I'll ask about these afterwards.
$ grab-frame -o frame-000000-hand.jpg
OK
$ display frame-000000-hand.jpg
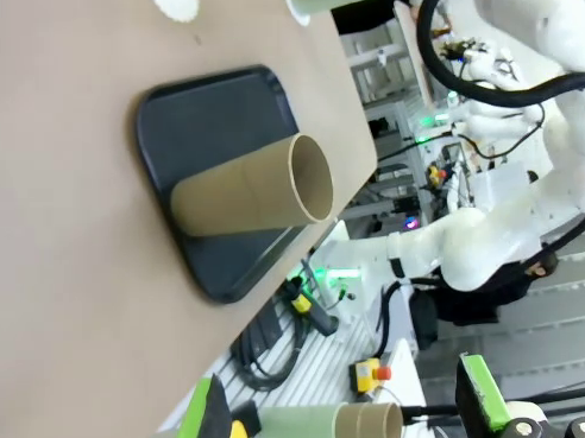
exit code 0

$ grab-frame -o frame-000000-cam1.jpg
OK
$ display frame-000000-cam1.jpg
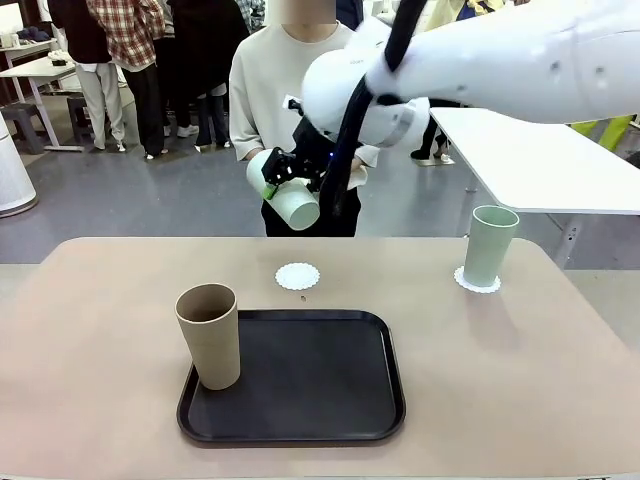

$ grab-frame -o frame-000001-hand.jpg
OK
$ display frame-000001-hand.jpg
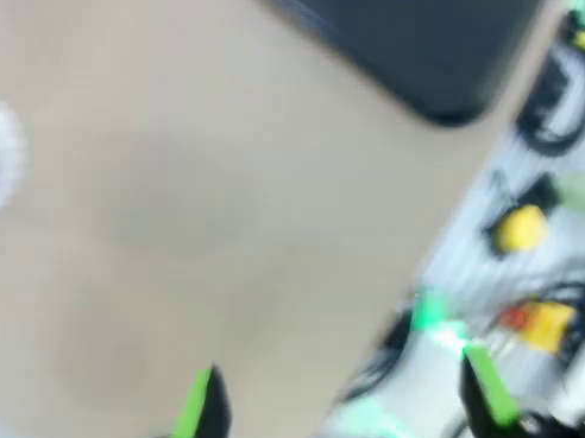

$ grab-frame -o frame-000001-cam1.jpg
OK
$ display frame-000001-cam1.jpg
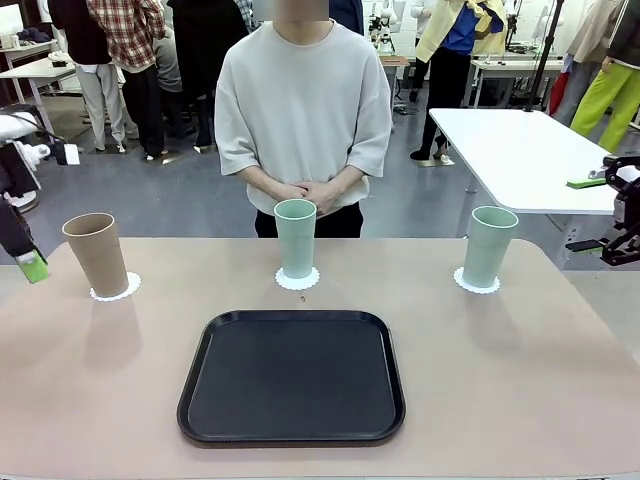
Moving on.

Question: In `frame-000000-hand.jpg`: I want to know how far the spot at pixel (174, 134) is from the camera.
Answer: approximately 0.451 m

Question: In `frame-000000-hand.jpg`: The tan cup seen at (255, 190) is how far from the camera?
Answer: approximately 0.374 m

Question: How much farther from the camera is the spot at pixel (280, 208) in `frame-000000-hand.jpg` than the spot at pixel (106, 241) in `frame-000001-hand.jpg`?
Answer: 0.059 m

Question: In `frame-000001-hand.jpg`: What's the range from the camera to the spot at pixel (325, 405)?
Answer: approximately 0.387 m

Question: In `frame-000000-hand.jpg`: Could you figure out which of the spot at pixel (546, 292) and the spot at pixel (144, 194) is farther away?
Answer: the spot at pixel (546, 292)

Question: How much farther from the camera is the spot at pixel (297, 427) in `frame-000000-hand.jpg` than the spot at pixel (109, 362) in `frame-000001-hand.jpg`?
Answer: 0.372 m

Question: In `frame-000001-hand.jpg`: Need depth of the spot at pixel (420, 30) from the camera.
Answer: approximately 0.331 m

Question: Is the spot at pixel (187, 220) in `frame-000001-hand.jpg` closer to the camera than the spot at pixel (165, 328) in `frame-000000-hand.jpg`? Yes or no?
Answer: yes

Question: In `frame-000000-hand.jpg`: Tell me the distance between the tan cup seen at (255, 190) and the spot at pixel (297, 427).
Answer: approximately 0.502 m

